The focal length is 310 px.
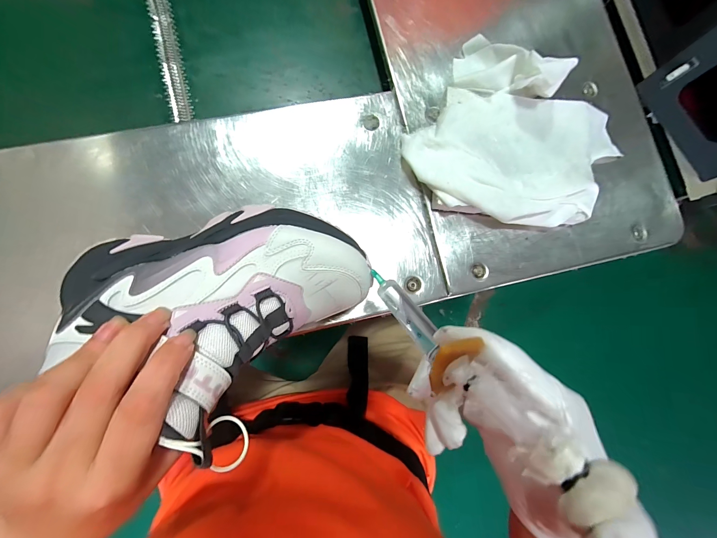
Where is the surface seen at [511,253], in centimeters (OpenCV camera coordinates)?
(16.4, -1.6, 33.0)

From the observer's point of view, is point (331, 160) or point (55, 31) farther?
point (55, 31)

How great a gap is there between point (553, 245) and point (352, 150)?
24.2 centimetres

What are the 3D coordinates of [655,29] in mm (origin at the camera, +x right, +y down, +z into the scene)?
(1073, -865, 1110)

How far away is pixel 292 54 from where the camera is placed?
1.235 feet

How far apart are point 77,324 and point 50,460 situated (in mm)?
80

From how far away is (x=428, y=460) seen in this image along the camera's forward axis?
0.429 m

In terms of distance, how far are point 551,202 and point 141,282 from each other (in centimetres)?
36.2

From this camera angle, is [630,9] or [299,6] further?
[630,9]

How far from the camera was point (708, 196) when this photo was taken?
1095mm

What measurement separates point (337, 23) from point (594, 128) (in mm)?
332

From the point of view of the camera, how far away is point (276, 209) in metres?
0.235

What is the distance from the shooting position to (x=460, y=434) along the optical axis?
186 mm

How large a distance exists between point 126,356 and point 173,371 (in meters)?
0.024

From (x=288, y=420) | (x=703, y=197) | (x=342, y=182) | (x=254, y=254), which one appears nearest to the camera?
(x=254, y=254)

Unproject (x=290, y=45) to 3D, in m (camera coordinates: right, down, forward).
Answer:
(-0.084, -0.274, 0.377)

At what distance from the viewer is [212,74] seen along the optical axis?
359mm

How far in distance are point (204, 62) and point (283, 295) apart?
0.321 meters

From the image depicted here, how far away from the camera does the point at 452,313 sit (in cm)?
110.3

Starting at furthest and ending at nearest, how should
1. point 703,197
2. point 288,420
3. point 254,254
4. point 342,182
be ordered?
point 703,197
point 288,420
point 342,182
point 254,254

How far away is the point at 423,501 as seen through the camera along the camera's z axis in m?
0.347

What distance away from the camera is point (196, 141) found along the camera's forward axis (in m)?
0.311

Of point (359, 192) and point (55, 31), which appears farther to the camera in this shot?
point (55, 31)
